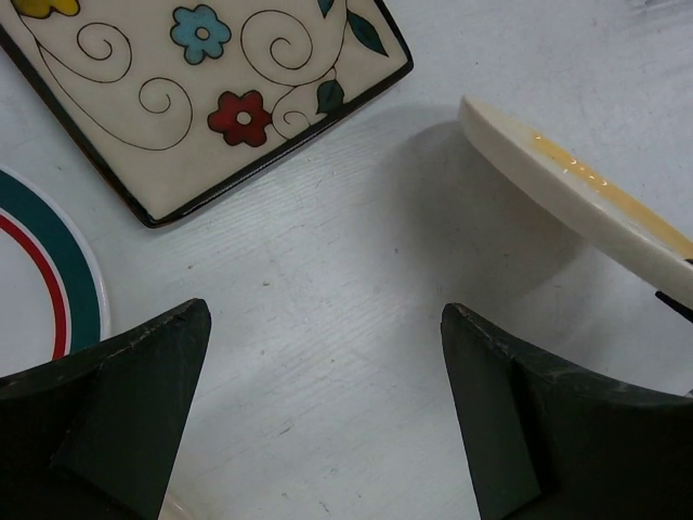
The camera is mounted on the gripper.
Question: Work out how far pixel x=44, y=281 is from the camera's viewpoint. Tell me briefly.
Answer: About 225 mm.

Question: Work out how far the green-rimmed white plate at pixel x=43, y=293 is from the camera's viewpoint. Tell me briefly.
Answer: About 226 mm.

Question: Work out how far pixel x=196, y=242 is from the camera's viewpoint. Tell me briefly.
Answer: About 262 mm.

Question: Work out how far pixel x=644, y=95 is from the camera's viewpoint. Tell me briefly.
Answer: About 390 mm.

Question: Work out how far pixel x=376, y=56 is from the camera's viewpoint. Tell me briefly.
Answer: About 289 mm.

